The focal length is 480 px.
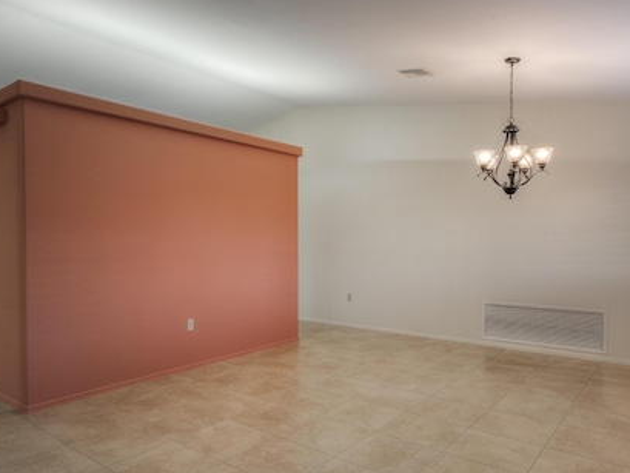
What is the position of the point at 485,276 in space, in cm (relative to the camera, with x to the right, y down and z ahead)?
(209, 50, 594)

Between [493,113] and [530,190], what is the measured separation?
103 cm

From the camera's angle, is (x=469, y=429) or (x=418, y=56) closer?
(x=469, y=429)

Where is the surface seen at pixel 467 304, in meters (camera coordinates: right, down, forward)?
(1.90, 0.86, 6.06)

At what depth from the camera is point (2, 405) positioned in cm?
361

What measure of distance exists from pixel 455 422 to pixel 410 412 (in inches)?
13.5

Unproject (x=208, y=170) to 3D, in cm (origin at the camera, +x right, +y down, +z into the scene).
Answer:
(-111, -68, 496)

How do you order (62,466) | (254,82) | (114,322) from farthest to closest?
(254,82) > (114,322) > (62,466)

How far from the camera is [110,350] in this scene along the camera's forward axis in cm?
403

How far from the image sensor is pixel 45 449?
114 inches

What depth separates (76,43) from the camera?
4.39 metres

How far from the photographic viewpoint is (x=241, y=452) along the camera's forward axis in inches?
115

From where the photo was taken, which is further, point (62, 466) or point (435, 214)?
point (435, 214)

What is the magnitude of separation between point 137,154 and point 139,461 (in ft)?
8.56

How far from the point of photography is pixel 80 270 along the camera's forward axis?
3835mm

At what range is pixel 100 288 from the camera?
3969 millimetres

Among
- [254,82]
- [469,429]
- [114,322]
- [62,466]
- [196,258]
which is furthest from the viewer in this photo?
[254,82]

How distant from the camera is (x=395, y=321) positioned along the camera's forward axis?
6622 mm

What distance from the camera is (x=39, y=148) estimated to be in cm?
356

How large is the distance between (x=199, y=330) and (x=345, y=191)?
3.21 m

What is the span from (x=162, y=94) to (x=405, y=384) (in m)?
4.33

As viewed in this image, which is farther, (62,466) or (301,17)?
(301,17)

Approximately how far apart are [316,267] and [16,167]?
4577mm
